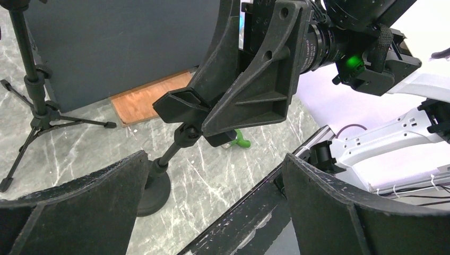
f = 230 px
If the camera were level and pointing due south, would the wooden board at (131, 103) be toward the east or west?
Options: west | east
east
To move the wooden board at (131, 103) toward the middle of the image, do I slide it left or right?
Options: right | left
right
